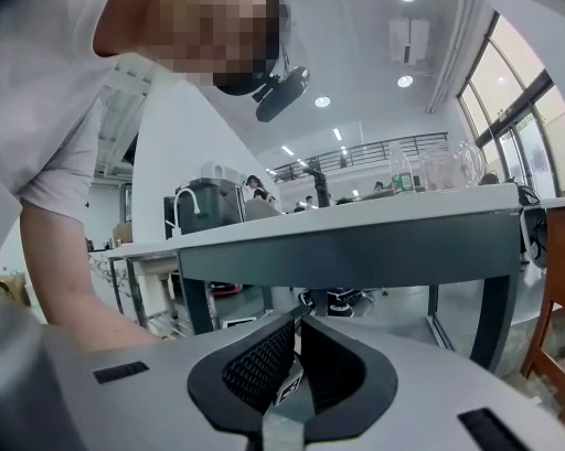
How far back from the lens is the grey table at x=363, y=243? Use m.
0.189 meters.
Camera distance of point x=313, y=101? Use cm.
459.9 centimeters.
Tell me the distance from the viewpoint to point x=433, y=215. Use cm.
14.5 centimeters.
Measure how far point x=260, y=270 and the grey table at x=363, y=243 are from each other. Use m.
0.166 meters.
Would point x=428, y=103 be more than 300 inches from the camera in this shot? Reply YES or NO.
NO.
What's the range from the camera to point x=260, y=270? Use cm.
26.9 centimeters.
